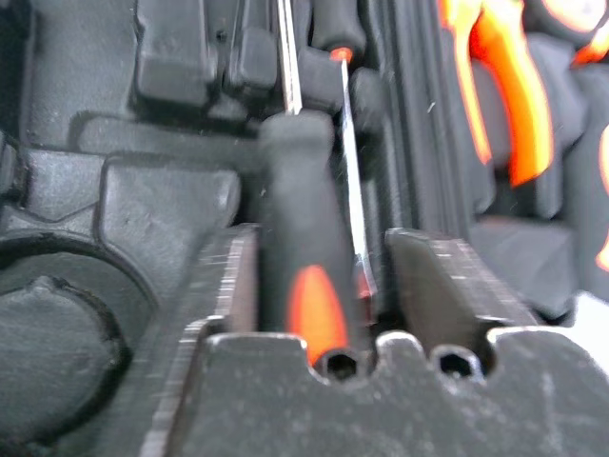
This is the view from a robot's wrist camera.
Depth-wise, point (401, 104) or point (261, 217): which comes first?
point (261, 217)

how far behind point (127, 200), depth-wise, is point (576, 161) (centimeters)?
6.6

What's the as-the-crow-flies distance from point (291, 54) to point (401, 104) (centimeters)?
4.1

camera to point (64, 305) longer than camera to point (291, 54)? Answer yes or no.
no

